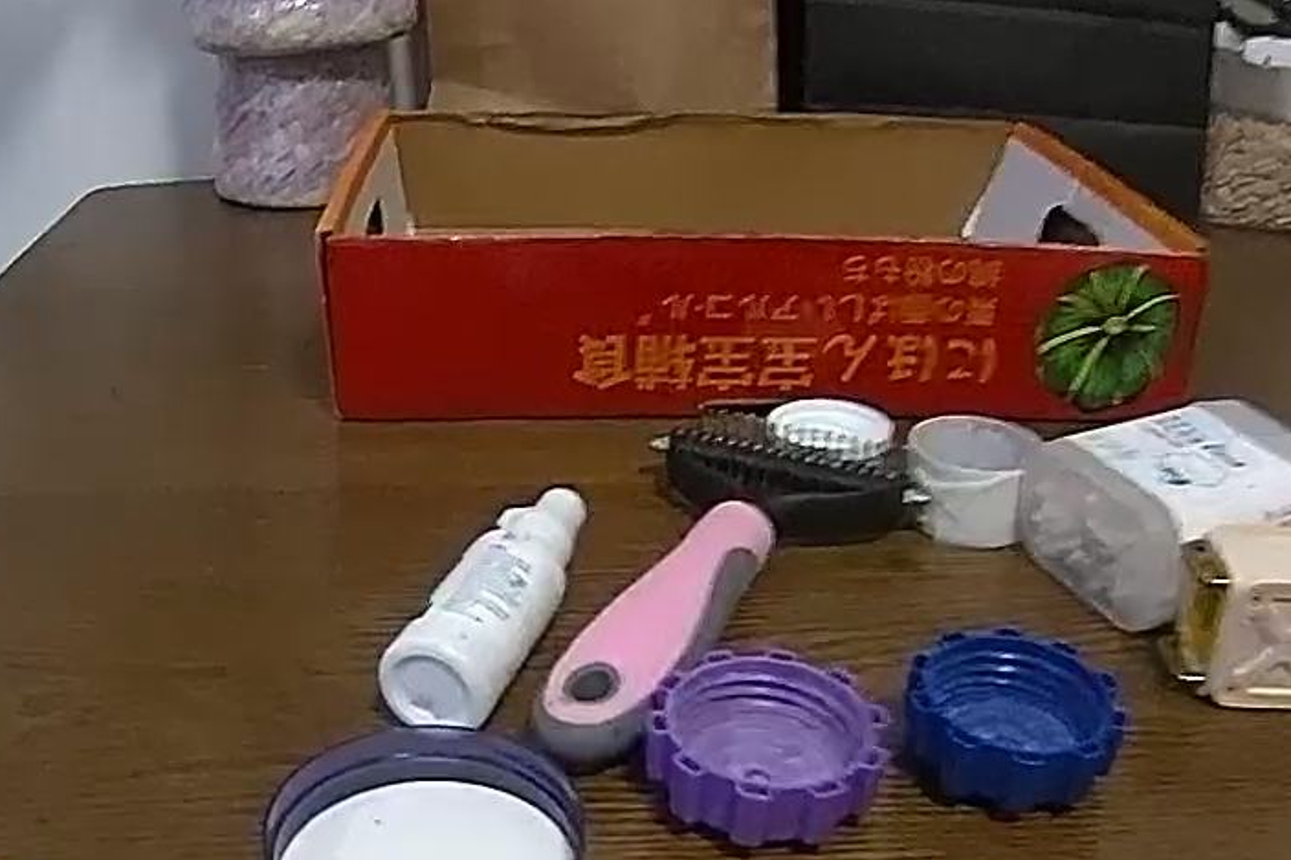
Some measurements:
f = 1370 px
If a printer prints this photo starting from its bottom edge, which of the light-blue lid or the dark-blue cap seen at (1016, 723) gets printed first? The light-blue lid.
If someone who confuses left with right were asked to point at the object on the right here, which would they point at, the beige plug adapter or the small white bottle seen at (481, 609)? The small white bottle.
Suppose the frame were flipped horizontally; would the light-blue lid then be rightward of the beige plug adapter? Yes.
